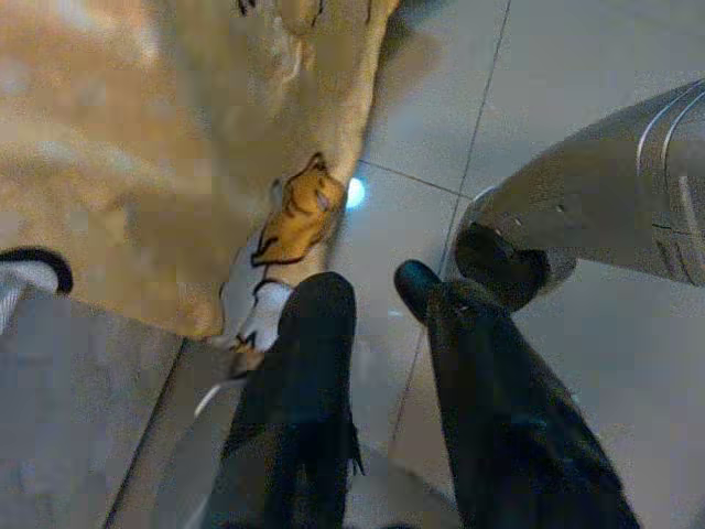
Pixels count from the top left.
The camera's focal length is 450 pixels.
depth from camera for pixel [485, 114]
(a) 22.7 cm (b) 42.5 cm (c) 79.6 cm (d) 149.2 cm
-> c
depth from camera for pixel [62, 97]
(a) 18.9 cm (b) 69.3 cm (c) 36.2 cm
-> a
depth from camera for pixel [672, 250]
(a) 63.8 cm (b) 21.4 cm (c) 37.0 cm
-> b
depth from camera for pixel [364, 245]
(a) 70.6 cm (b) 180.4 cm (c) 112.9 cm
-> a
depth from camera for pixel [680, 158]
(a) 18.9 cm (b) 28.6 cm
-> a
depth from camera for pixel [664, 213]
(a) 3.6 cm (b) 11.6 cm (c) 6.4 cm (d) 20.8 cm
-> d
